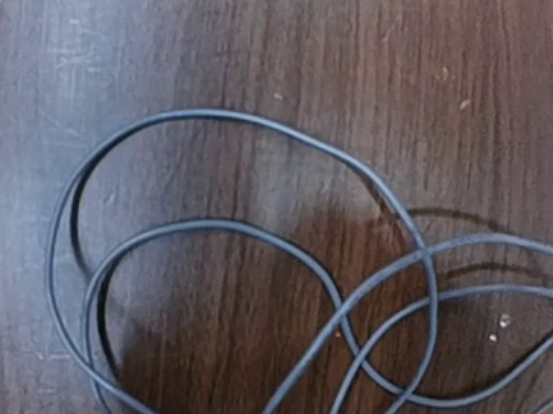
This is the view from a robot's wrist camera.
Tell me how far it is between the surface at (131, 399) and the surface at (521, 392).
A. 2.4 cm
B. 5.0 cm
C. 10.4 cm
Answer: C. 10.4 cm
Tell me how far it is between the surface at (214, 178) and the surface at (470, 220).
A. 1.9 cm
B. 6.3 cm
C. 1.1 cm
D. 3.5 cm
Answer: B. 6.3 cm
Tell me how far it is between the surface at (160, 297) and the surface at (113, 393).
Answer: 2.9 cm
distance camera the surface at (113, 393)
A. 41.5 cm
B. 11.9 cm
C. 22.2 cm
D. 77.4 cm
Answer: B. 11.9 cm
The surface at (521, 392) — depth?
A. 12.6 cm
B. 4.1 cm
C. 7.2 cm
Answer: A. 12.6 cm
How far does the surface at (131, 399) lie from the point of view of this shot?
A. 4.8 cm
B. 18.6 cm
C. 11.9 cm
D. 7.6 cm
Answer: C. 11.9 cm
